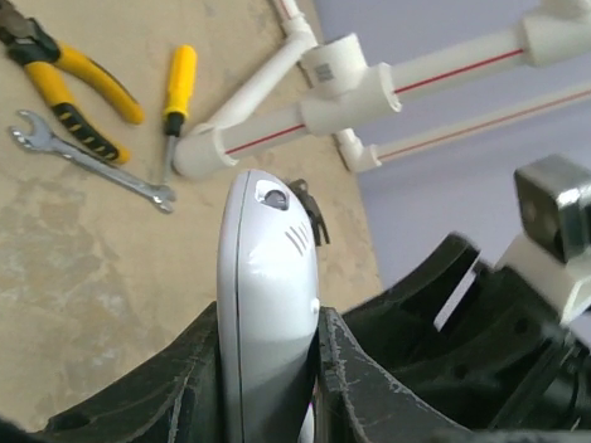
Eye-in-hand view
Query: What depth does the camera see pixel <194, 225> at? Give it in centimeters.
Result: Approx. 44.0 centimeters.
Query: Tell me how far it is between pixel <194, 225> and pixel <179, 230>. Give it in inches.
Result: Approx. 0.8 inches.
